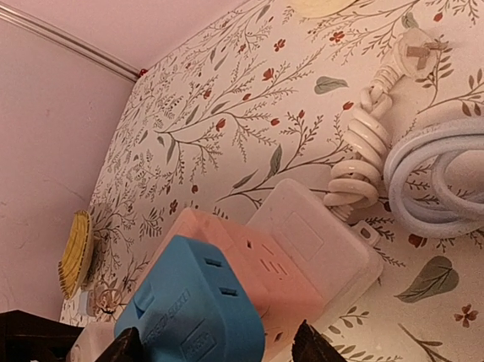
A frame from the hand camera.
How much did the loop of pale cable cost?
Can't tell from the photo.
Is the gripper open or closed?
The gripper is open, with its dark fingertips apart.
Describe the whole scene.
A blue, pink and white block-shaped object with a coiled pale cord lies on a light surface printed with leaves and small red flowers. A loop of pale blue-grey cable sits to the right, and a yellow object is on the left. Dark gripper fingertips show along the bottom edge.
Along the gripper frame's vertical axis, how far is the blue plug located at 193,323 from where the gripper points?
up by 2.1cm
